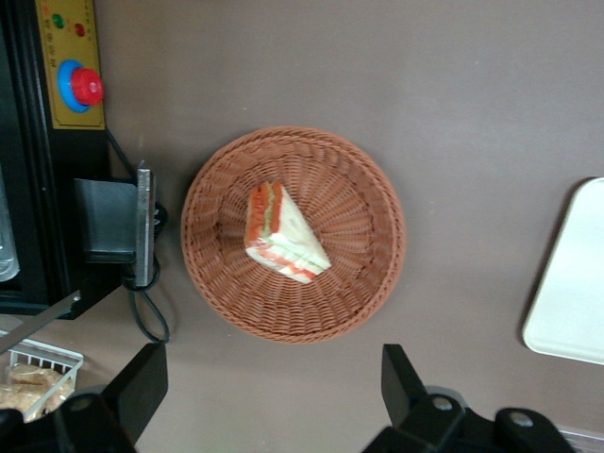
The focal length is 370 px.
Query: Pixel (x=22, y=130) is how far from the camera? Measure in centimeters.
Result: 36.4
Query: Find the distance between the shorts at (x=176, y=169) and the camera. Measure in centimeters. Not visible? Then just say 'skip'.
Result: skip
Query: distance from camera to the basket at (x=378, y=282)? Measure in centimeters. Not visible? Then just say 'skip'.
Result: 49.0
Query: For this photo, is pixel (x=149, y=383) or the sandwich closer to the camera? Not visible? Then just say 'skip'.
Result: pixel (x=149, y=383)
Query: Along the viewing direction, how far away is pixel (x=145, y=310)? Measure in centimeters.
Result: 58.1
